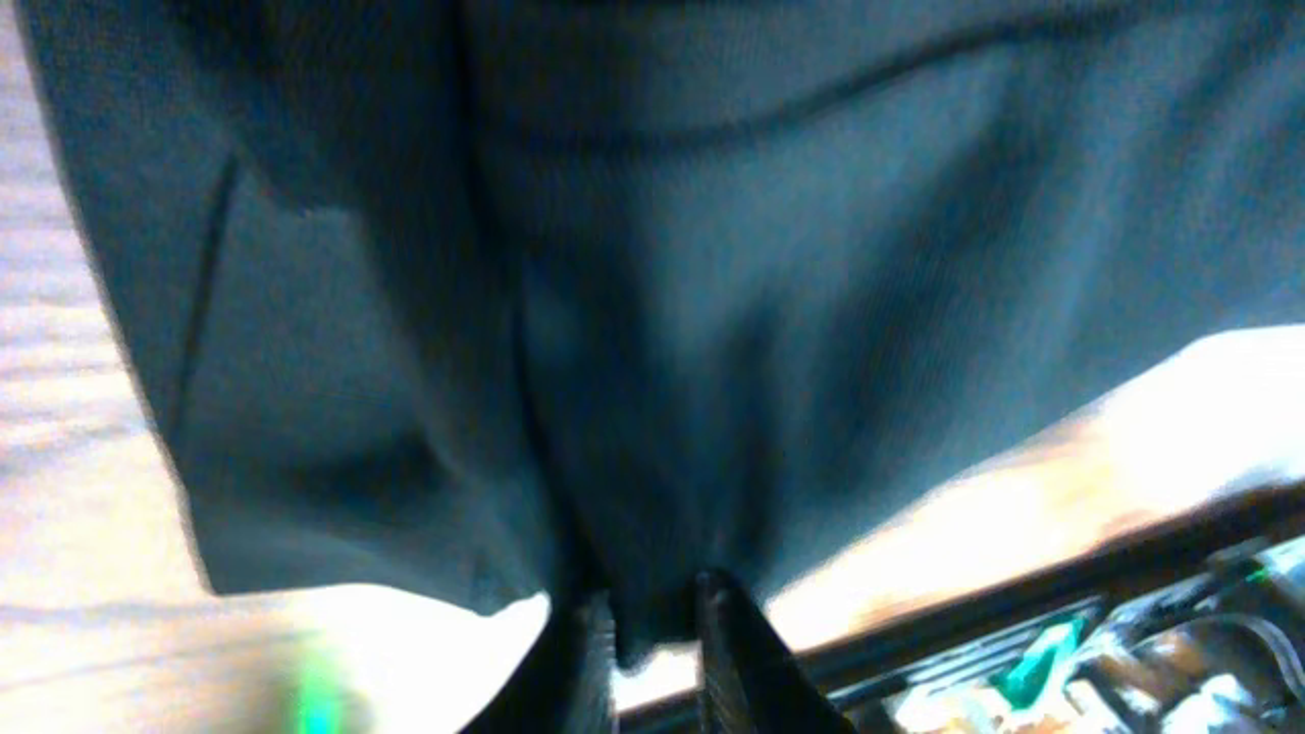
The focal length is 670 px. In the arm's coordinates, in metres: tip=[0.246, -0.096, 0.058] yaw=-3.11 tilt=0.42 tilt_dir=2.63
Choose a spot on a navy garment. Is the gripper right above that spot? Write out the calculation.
Navy garment: pixel (604, 282)
Going straight down, the gripper lands at: (549, 356)
Error right in the image ≈ 0.013 m
Error up in the image ≈ 0.015 m
Image right, in the arm's axes = (cos(yaw), sin(yaw)) = (cos(-3.11), sin(-3.11)) = (-1.000, -0.032)
Image up, in the arm's axes = (-sin(yaw), cos(yaw)) = (0.032, -1.000)
Move = error right × image right + error up × image up = 0.013 × (-1.000, -0.032) + 0.015 × (0.032, -1.000) = (-0.013, -0.015) m
Goal = tip + move = (0.246, -0.096) + (-0.013, -0.015) = (0.233, -0.111) m
Distance to move = √((-0.013)² + (-0.015)²) = 0.01985 m
Lined up (within 0.02 m)? 0.01985 < 0.02, so yes
